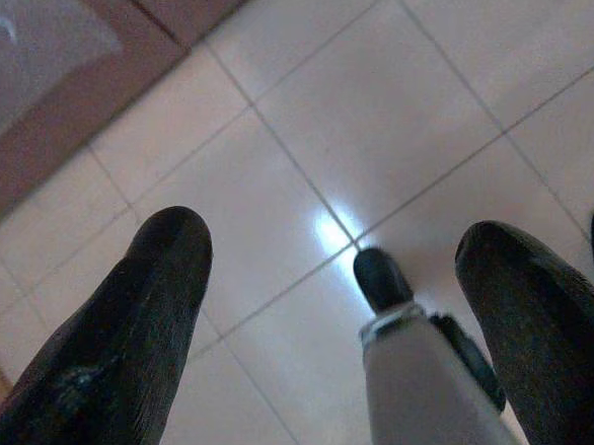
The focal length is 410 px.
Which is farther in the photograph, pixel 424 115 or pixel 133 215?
pixel 133 215

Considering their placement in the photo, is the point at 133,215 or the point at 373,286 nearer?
the point at 373,286

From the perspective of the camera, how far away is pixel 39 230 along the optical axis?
81.5 centimetres

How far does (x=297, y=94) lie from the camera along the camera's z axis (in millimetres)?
689

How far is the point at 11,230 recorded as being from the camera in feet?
2.73

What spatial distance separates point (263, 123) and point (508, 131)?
40.0cm

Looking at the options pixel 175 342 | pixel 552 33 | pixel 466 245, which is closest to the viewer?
pixel 175 342

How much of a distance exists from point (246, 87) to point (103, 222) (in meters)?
0.37

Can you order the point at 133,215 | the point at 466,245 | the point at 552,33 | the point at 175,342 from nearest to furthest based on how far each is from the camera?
the point at 175,342 → the point at 466,245 → the point at 552,33 → the point at 133,215

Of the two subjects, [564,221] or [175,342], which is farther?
[564,221]

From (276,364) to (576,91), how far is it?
2.153 feet

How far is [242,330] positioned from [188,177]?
291mm

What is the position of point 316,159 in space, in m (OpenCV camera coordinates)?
(0.033, -0.107, 0.688)

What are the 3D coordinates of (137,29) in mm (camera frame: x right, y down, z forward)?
(-230, -277, 582)

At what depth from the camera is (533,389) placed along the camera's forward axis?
7.1 centimetres

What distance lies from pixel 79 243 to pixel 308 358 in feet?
1.61

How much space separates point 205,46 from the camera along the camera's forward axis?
714 millimetres

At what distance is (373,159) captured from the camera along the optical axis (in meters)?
0.67

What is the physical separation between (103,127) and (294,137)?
365mm

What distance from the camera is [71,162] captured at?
78.6 cm

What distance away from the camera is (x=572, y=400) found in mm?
61

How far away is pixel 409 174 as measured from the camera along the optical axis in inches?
25.90

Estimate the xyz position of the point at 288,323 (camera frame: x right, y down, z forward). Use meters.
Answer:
(-0.015, 0.176, 0.709)
